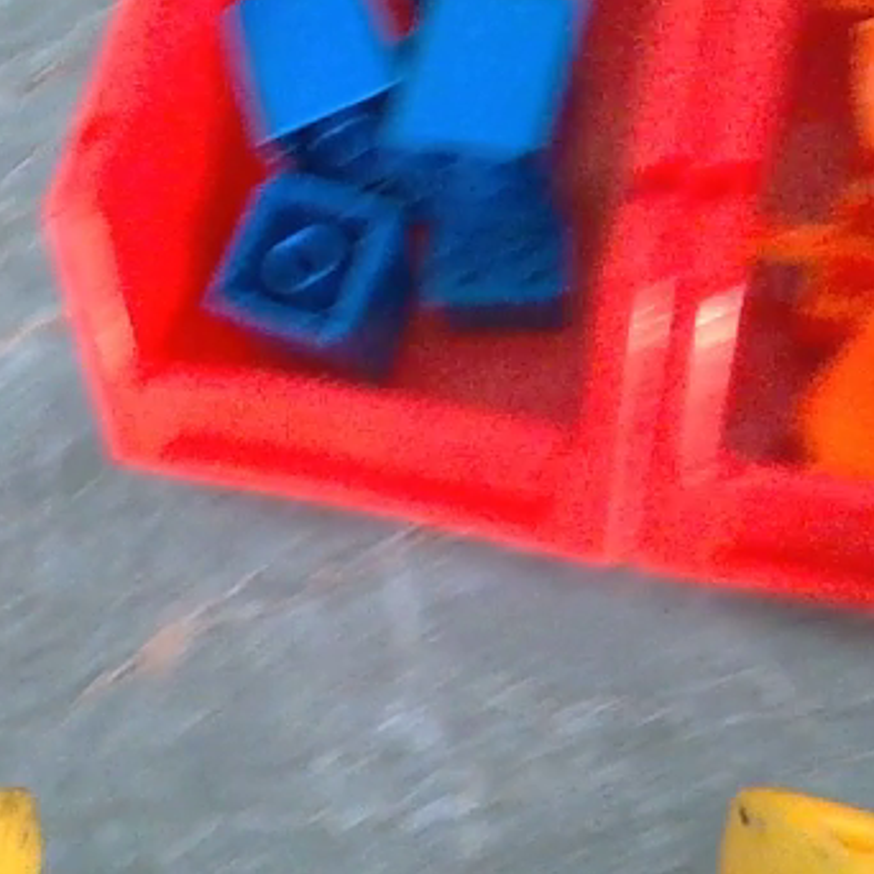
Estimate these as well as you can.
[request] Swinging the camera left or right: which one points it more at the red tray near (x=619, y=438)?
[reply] right
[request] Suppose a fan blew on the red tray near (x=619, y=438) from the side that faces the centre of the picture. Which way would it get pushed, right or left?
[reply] right
